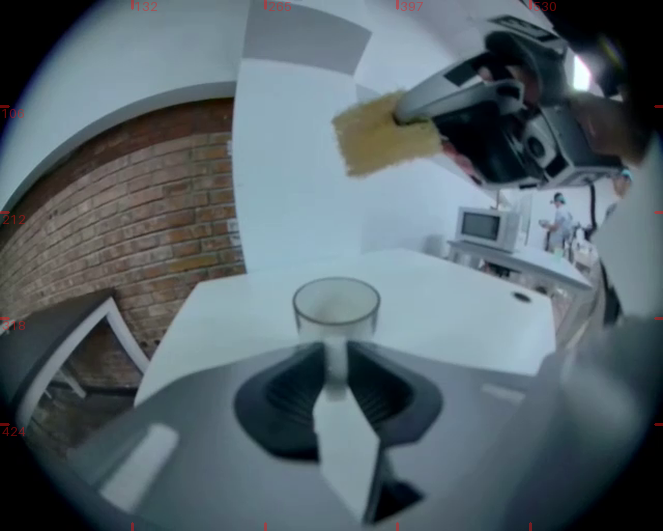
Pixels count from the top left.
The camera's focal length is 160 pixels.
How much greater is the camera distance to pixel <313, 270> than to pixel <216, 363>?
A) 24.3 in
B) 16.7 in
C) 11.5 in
C) 11.5 in
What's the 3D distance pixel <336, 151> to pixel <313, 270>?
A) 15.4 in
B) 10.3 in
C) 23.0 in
A) 15.4 in
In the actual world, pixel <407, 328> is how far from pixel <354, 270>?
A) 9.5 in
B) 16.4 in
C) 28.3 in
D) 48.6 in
A) 9.5 in
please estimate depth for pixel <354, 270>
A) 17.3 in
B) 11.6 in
A) 17.3 in
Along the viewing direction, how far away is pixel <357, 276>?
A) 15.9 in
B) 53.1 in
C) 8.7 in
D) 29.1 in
A) 15.9 in
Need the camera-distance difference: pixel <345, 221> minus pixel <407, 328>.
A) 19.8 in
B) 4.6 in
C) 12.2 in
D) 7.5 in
C) 12.2 in
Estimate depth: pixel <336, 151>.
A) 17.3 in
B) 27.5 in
A) 17.3 in
